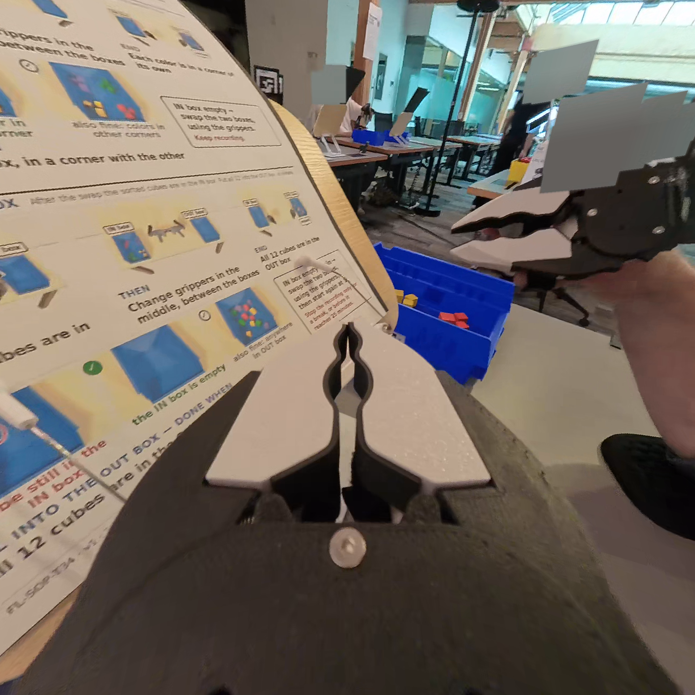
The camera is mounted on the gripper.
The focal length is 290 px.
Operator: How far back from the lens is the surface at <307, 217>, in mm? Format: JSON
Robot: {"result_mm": 248}
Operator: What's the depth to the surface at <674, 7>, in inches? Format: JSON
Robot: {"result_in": 164}
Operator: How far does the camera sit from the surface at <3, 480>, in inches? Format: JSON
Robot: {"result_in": 4}
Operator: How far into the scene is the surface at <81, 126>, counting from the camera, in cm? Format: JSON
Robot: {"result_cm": 15}
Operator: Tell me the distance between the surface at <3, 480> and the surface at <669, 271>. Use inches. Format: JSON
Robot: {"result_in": 17}
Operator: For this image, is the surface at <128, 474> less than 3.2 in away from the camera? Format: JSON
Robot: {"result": false}
